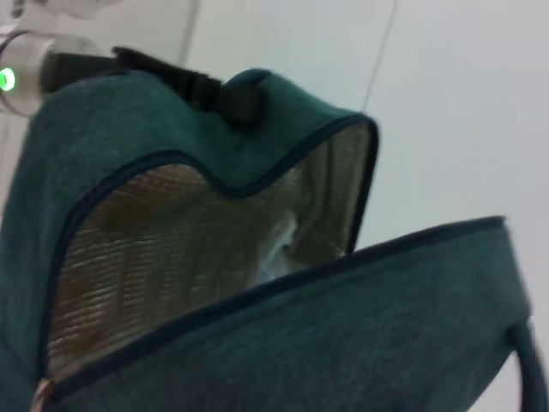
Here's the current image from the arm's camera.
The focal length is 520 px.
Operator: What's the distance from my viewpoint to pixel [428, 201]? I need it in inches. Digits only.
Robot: 22.2
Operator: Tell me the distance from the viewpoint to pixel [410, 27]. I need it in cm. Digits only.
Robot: 61.8
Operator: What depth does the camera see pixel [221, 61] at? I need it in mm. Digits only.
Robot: 1039
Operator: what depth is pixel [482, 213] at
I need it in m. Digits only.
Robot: 0.511
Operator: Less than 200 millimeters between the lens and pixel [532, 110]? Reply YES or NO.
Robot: NO
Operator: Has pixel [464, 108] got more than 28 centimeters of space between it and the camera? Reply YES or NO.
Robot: YES
